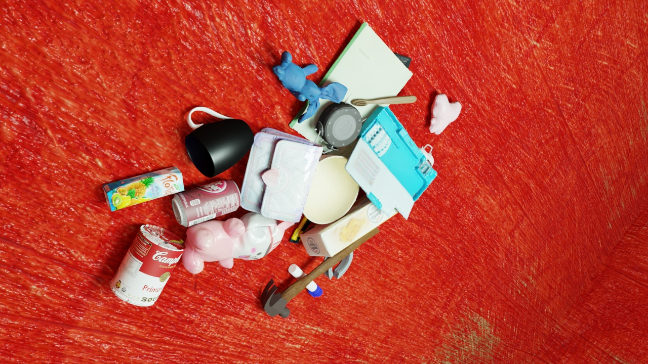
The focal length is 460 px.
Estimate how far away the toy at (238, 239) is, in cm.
90.9
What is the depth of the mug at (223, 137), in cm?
81.0
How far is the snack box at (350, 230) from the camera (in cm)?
105.0
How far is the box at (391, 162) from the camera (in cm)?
102.4
